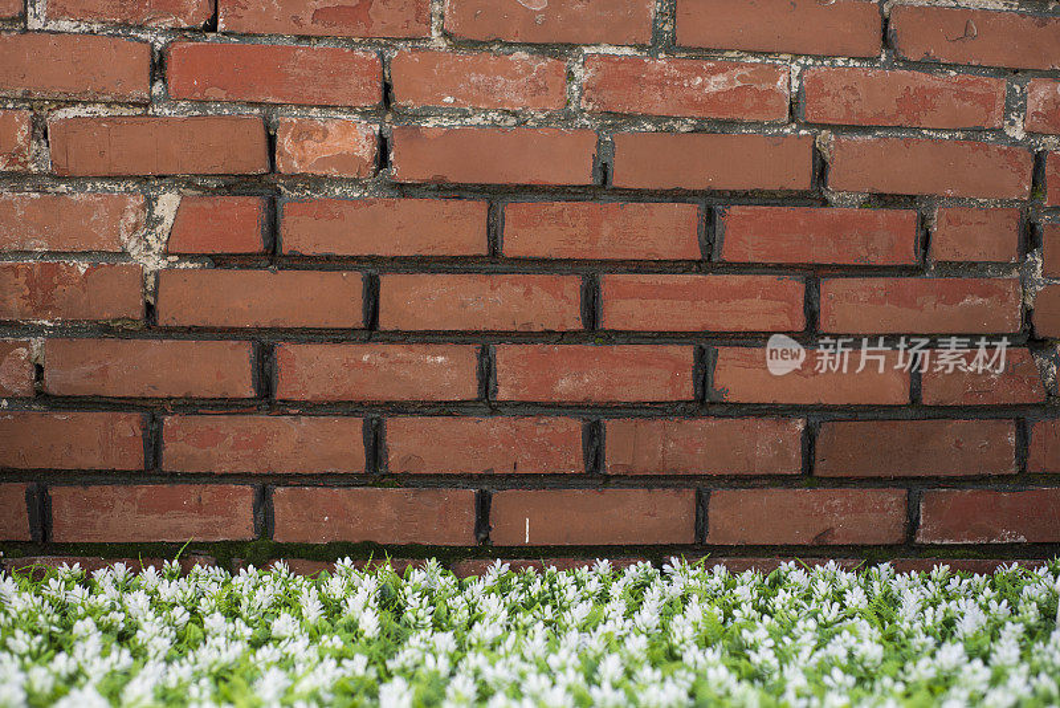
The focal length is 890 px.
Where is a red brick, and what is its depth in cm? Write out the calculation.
Position in the image: (158, 145)
Edges: (52, 145), (266, 145)
Span in pixels = 266 - 52 = 214 px
Real span ≈ 21.5 cm
Depth = focal length × real span / span in pixels = 890 × 21.5 / 214 = 89.4 cm
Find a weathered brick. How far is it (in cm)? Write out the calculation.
Position in the image: (272, 74)
Edges: (166, 69), (380, 80)
Span in pixels = √((380 - 166)² + (80 - 69)²) = 214 px
Real span ≈ 21.5 cm
Depth = focal length × real span / span in pixels = 890 × 21.5 / 214 = 89.4 cm
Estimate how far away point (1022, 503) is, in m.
0.945
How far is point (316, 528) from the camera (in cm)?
92.1
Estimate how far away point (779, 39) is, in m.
0.909
